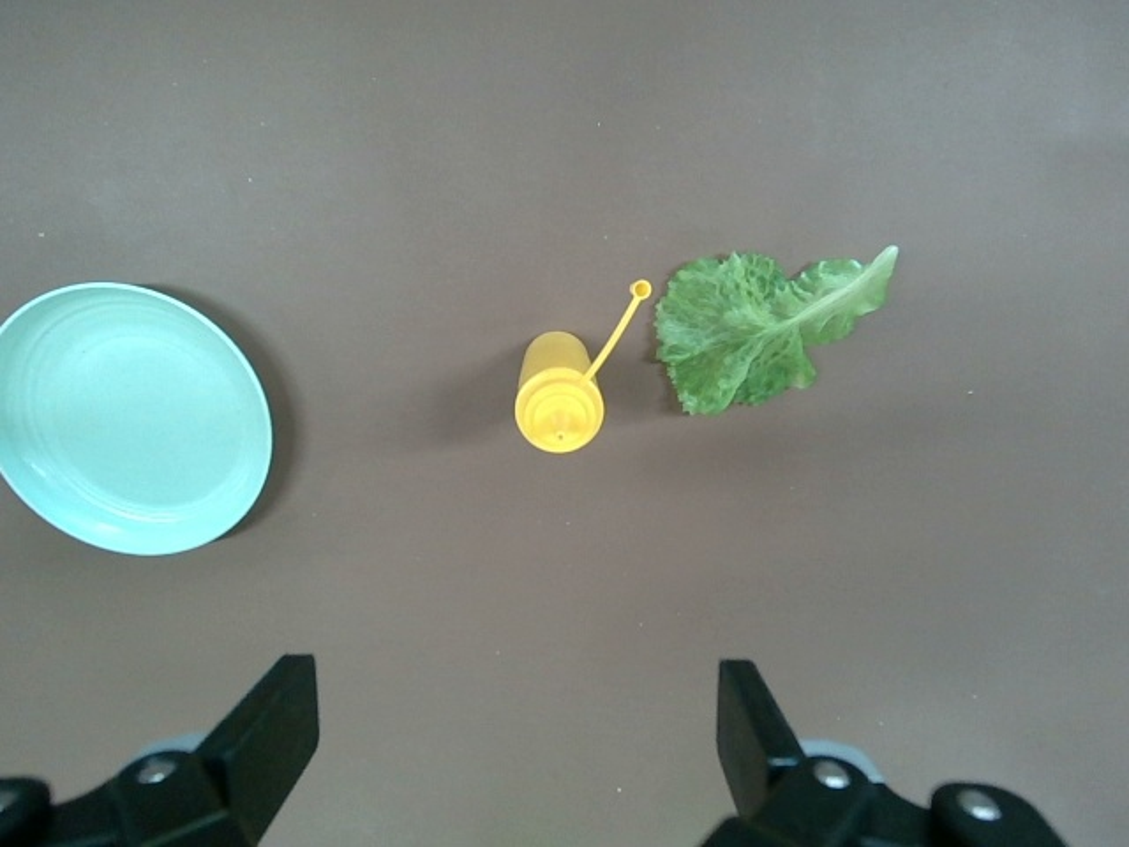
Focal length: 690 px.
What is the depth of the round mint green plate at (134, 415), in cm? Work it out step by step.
Actual span: about 19.8 cm
Edge pixels: (135, 286), (135, 553)
Span in pixels = 553 - 286 = 267 px
Distance = focal length * actual span / span in pixels = 690 * 19.8 / 267 = 51.2 cm
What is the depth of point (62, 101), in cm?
44.1
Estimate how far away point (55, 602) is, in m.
0.539
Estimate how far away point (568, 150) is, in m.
0.461
